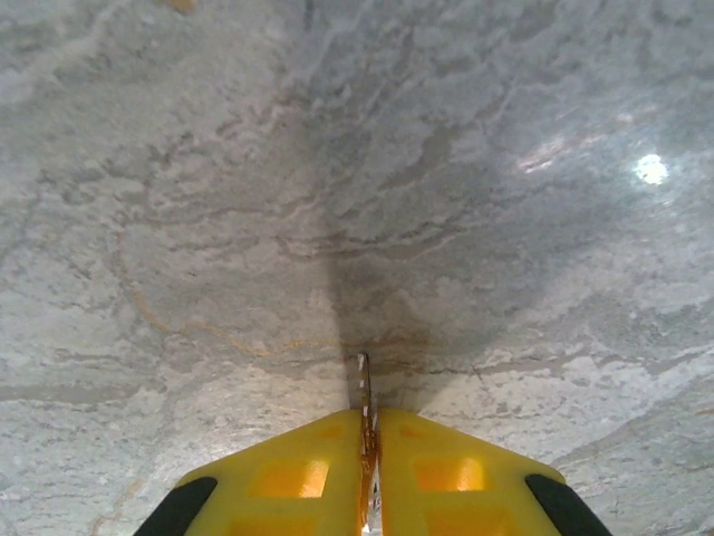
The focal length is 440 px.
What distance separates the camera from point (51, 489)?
105 mm

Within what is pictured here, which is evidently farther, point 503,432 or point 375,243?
point 503,432

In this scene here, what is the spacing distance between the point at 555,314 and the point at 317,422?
4.7cm

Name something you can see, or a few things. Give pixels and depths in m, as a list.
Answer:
- bench (223, 168): 0.062 m
- key (362, 386): 0.086 m

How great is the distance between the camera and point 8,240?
0.223ft

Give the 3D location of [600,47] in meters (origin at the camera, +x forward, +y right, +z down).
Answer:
(0.053, 0.029, -0.027)

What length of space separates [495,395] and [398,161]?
0.173ft

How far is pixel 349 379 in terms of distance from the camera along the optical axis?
8.5 centimetres

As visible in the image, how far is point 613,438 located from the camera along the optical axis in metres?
0.095

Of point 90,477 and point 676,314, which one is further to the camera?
point 90,477

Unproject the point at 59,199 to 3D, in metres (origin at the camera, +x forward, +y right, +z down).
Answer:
(0.064, -0.045, -0.010)

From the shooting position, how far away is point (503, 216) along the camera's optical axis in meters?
0.066

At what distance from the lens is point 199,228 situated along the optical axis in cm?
6.7

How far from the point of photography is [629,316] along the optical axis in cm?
7.6

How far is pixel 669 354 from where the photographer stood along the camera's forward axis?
0.267ft

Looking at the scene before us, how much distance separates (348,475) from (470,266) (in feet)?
0.121

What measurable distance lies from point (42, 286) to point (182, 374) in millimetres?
28
